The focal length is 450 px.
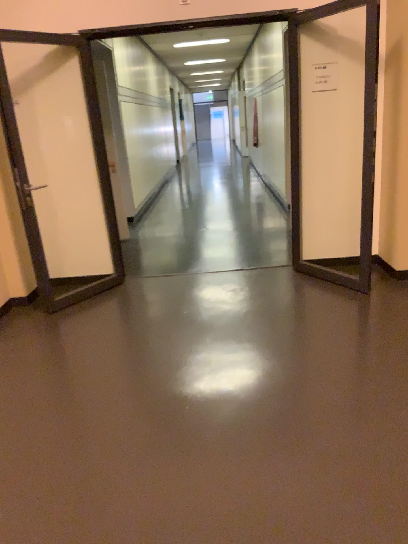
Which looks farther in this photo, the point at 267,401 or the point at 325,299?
the point at 325,299

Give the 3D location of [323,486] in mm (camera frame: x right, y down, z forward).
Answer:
(485, 893, 1839)

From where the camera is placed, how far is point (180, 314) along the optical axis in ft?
11.8

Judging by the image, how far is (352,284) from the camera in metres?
3.83

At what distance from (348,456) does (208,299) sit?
201 cm

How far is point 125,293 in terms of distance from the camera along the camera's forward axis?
411cm

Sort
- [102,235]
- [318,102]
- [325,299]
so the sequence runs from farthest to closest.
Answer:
1. [102,235]
2. [318,102]
3. [325,299]

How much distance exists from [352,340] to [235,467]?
135 centimetres

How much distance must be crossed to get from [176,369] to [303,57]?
2739 mm

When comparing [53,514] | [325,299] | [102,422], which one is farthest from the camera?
[325,299]

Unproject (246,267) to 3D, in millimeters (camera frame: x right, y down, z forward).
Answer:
(431, 17, 4508)

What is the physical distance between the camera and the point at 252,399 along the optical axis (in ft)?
7.99

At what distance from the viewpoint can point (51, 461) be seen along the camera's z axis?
6.93 ft

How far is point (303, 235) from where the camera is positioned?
4277 mm

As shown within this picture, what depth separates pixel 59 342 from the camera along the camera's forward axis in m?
3.27

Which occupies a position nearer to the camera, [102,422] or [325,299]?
[102,422]

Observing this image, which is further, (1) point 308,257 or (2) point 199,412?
(1) point 308,257

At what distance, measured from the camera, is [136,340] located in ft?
10.6

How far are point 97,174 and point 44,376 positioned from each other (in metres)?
1.97

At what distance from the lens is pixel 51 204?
167 inches

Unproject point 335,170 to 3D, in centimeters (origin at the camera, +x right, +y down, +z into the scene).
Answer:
(119, -86, 407)

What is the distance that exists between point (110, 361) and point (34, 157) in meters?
2.17

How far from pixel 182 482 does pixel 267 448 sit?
1.37 feet
